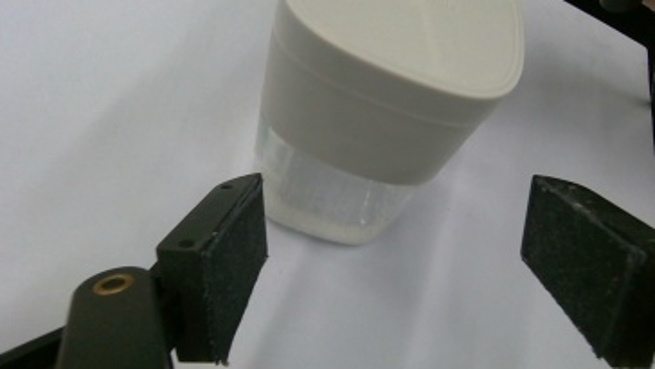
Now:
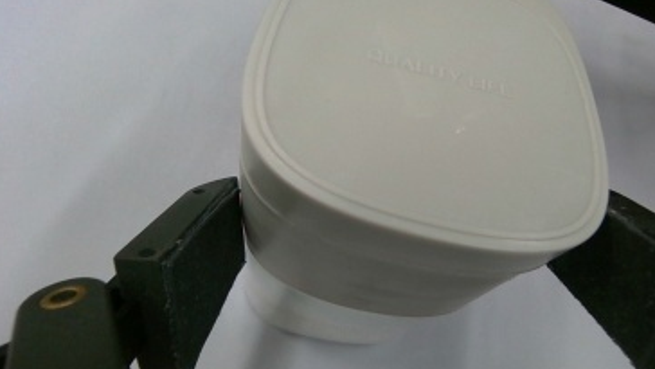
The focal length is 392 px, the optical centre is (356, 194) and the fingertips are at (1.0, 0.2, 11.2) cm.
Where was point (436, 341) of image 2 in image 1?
[412, 245]
